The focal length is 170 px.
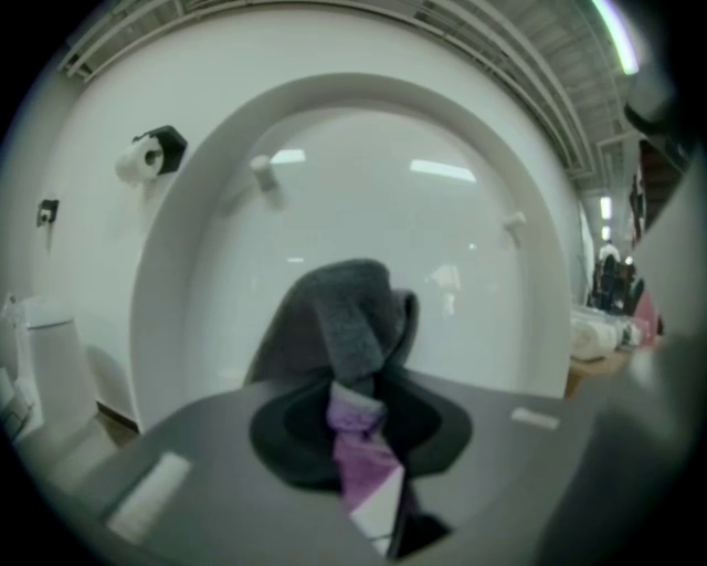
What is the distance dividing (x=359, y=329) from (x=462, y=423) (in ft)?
0.224

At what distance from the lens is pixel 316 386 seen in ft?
0.243

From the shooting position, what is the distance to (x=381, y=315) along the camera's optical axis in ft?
0.348

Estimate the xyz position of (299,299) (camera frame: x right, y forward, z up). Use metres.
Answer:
(-0.034, 0.105, -0.010)

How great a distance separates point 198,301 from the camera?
9.8 cm

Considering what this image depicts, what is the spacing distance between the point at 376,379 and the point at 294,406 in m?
0.050

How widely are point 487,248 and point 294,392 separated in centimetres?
20.0

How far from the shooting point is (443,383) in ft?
0.226

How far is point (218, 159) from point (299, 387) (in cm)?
15.6

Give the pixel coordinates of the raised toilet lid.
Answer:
(465, 232)

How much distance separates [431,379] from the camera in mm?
73

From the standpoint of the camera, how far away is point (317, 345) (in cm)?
10.3

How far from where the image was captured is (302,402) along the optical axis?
0.062 m

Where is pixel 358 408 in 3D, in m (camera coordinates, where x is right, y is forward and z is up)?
(0.003, 0.076, -0.066)

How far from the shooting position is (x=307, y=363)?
0.102 meters

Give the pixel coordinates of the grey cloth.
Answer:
(351, 310)
